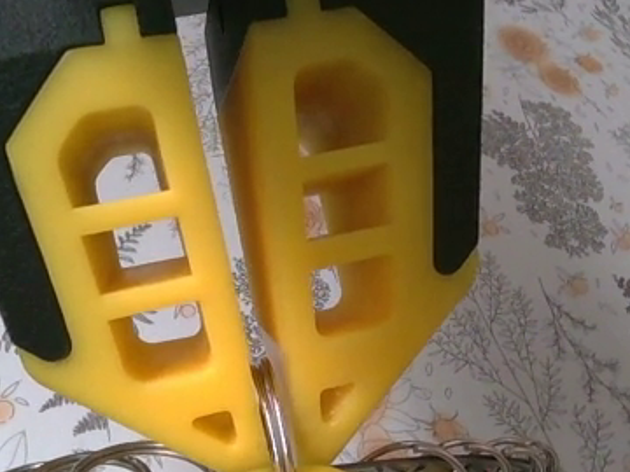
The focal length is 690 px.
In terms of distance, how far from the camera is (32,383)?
312mm

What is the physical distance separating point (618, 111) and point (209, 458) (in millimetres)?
507

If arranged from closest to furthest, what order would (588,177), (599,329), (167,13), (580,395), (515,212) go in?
1. (167,13)
2. (580,395)
3. (599,329)
4. (515,212)
5. (588,177)

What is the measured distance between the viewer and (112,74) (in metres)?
0.072

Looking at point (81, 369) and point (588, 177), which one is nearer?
point (81, 369)

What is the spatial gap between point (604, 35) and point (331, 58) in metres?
0.564

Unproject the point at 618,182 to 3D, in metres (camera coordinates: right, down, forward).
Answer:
(0.207, -0.036, 0.477)

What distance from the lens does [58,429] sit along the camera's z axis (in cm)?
30.5

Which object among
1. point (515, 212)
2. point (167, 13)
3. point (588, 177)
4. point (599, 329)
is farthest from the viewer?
point (588, 177)

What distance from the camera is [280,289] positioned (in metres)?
0.087

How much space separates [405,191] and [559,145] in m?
0.431

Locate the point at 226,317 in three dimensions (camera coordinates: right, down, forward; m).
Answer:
(-0.011, 0.010, 0.085)

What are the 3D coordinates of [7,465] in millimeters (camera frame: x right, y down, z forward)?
(-135, 101, 291)

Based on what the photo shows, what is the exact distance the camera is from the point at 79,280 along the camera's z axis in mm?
79

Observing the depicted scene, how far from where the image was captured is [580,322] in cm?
40.4

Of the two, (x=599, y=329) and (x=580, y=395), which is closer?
(x=580, y=395)

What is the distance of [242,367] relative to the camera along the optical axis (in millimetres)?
87

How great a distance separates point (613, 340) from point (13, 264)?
0.392 metres

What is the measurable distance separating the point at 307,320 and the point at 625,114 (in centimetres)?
49.9

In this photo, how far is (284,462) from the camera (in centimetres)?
8.8

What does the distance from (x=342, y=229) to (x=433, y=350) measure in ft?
0.951

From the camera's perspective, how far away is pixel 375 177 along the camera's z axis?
0.287 feet

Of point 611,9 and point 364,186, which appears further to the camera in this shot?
point 611,9
